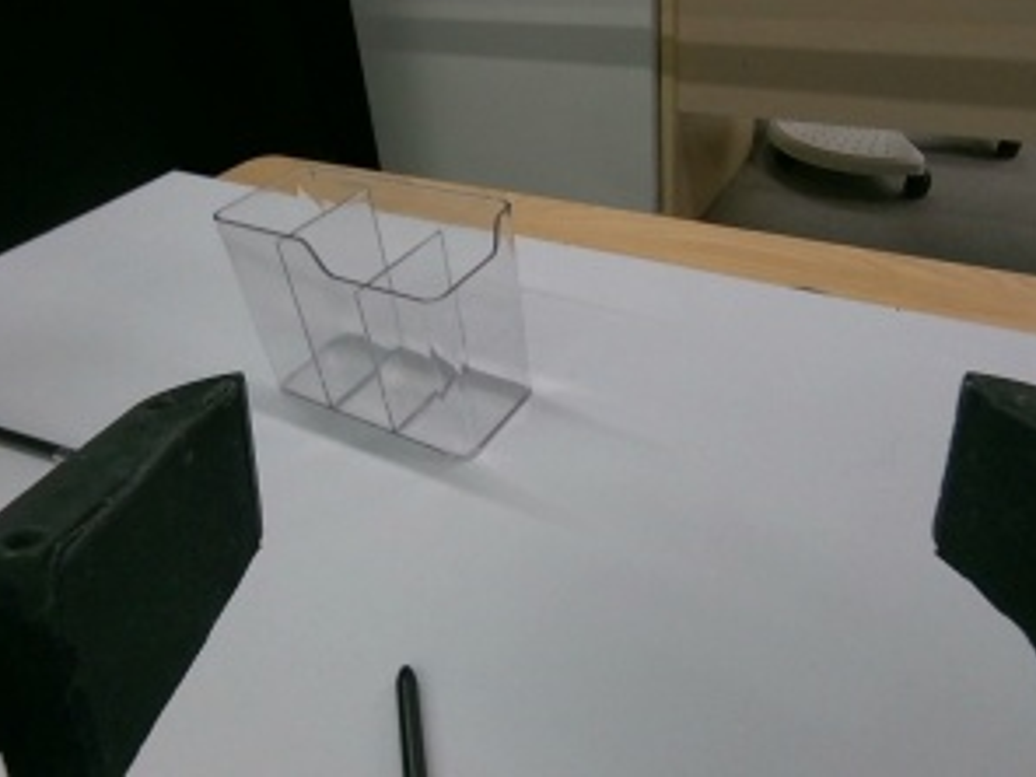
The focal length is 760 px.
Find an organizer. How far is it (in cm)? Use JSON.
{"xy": [379, 313], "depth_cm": 31.4}
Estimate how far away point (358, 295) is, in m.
0.312
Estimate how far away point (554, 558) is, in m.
0.295
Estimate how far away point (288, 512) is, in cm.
32.9
